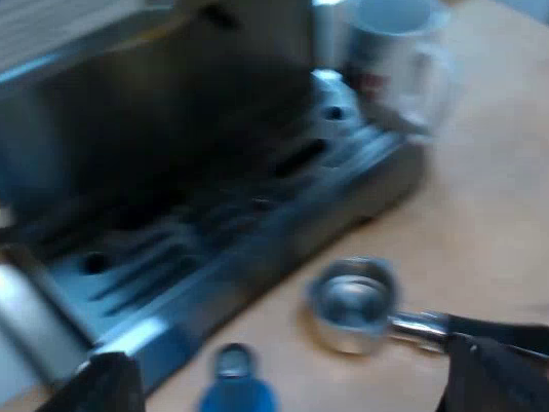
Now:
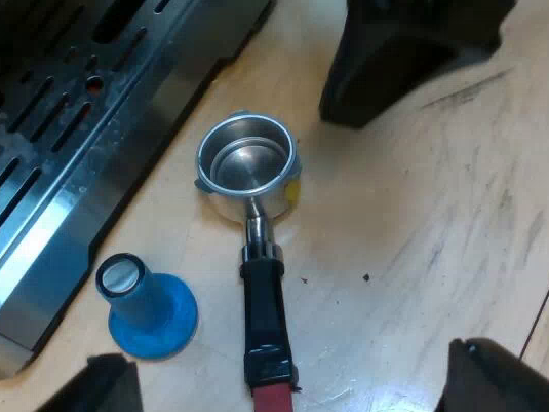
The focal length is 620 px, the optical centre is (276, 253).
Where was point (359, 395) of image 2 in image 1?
out of view
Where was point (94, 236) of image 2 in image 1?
[213, 326]
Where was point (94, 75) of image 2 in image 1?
[263, 199]
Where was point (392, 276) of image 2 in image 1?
out of view
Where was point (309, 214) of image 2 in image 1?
[402, 370]
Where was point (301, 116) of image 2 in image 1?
[418, 284]
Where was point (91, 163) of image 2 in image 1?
[231, 265]
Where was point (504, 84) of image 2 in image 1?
out of view
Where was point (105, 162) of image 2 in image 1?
[245, 268]
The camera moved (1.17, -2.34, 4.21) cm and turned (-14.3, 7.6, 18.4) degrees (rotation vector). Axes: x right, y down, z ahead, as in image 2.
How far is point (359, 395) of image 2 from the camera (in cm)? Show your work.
In image 1: out of view, so can't triangulate
Depth ~ 33.8 cm
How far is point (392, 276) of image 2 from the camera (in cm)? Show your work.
In image 1: out of view, so can't triangulate
Depth ~ 36.3 cm
